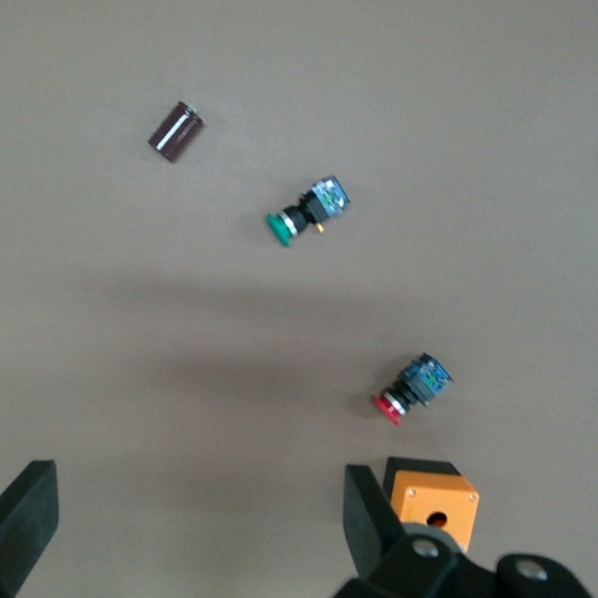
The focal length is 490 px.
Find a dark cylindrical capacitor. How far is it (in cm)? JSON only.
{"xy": [181, 124], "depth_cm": 46.8}
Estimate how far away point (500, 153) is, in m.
0.497
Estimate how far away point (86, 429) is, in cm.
55.1
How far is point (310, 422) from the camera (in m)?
0.549
